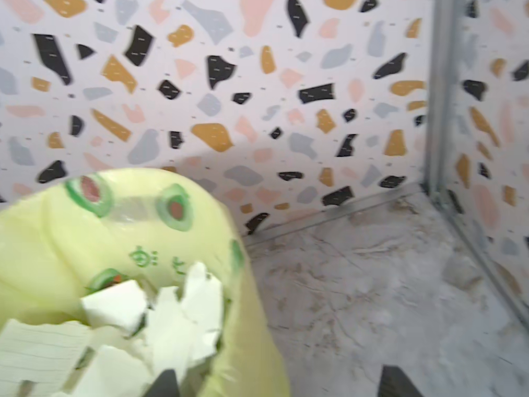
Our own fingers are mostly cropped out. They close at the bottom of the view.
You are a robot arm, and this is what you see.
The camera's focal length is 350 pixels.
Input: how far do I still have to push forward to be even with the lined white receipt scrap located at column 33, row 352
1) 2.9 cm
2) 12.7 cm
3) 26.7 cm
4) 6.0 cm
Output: 2)
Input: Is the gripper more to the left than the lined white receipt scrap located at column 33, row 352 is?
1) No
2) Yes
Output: 1)
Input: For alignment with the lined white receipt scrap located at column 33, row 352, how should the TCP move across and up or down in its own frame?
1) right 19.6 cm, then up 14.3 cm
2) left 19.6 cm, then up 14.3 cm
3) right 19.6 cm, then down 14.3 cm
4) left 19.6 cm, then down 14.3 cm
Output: 4)
